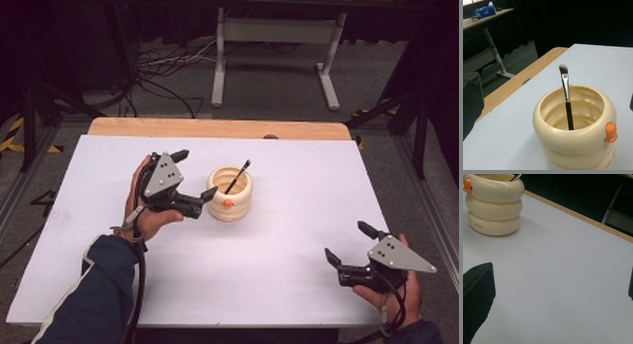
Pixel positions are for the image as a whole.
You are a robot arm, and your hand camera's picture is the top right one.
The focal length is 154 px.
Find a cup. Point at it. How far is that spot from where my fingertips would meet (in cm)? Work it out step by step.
Where the fingertips would meet: at (559, 93), depth ≈ 11.2 cm
Cup: at (575, 131), depth ≈ 15.9 cm
Ahead = object depth − fingertip depth = 15.9 − 11.2 = 4.7 cm
Right of the fingertips ≈ 2.1 cm
Down from the fingertips ≈ 4.2 cm
Straight-line distance = √(ahead² + right² + down²) = √(4.7² + 2.1² + 4.2²) = 6.6 cm
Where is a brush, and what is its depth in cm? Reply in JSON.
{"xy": [566, 95], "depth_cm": 21.2}
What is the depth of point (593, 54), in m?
0.50
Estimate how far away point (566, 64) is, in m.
0.48
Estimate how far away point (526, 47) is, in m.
2.64
